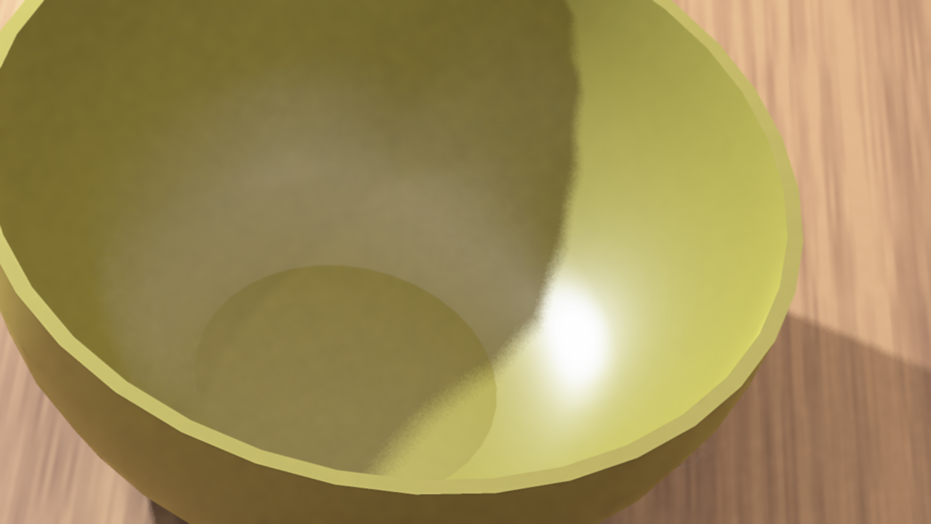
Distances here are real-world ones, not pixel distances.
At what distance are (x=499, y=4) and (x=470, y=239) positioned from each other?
0.049 m

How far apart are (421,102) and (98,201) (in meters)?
0.073

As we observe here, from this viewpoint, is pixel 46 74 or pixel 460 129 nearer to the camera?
pixel 46 74

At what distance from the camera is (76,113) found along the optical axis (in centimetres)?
52.7

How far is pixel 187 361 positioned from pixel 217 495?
3.31 inches

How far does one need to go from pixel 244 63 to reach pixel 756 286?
119 mm

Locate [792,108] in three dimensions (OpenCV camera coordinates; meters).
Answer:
(0.075, -0.035, 0.619)

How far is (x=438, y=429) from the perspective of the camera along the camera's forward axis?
532mm

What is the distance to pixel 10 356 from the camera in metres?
0.531

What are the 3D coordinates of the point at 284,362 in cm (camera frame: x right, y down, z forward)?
(-3.6, 2.0, 53.7)

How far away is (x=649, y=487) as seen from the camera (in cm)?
47.6

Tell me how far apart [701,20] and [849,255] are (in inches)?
3.01

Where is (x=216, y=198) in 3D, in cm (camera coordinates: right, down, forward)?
(-5.1, -1.3, 55.3)

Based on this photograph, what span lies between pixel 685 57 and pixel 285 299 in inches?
3.72

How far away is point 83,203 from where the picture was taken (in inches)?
20.81

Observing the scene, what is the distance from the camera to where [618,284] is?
1.785ft

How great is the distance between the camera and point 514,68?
0.557 metres

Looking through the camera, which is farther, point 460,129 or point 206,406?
point 460,129

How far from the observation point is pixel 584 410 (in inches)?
20.93

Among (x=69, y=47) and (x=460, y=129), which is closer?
(x=69, y=47)

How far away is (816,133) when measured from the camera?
2.017 feet
